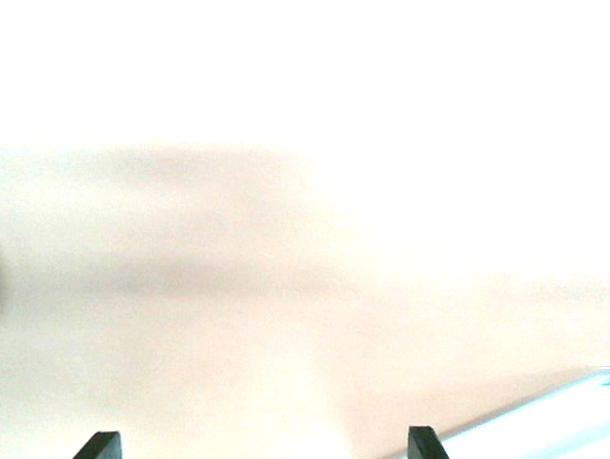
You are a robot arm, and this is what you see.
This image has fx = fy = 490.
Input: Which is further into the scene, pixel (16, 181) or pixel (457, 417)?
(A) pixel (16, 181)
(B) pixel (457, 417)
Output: B
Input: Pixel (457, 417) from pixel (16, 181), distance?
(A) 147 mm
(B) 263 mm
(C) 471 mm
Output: C
